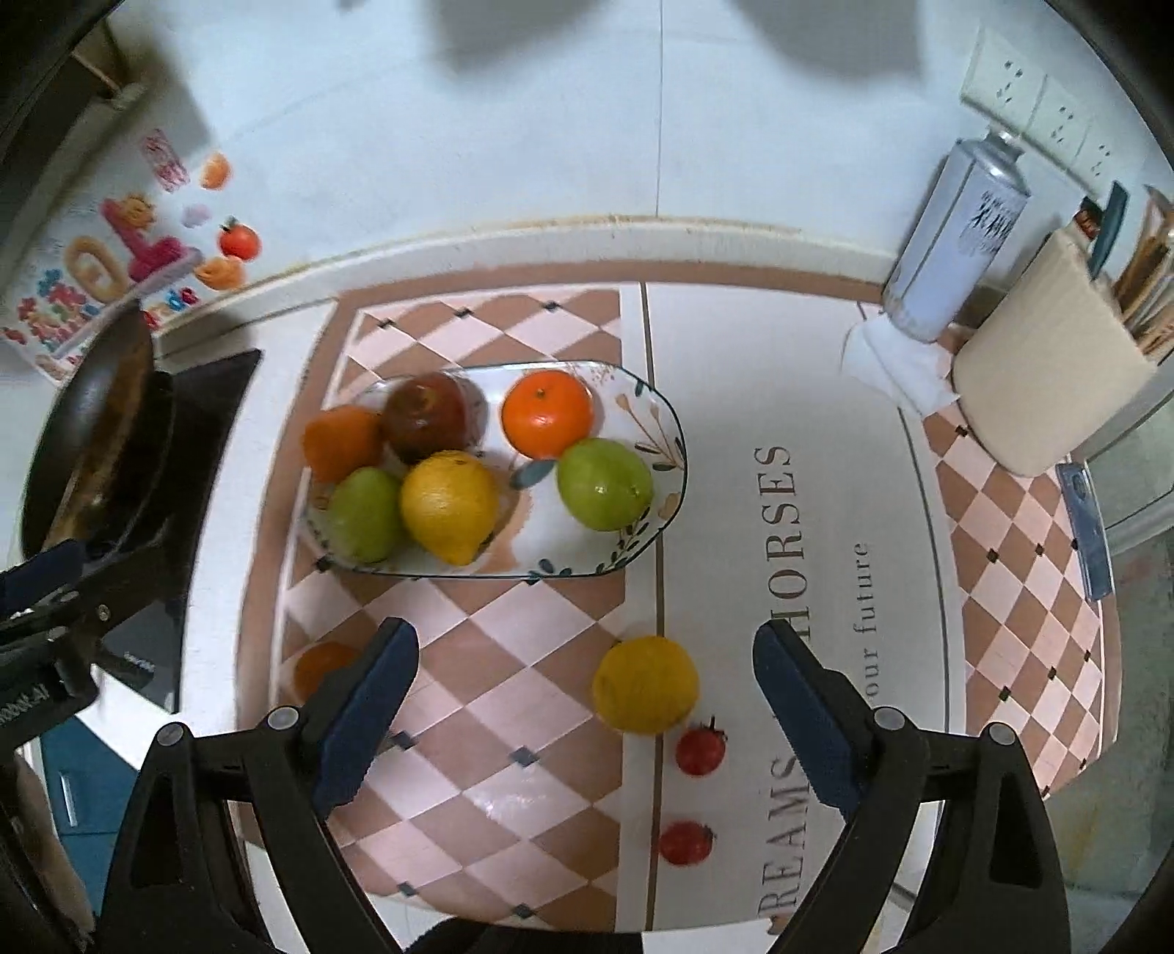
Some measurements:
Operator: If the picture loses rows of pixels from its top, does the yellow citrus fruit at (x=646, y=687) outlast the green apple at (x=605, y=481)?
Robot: yes
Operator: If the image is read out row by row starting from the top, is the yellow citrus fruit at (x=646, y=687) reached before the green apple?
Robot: no
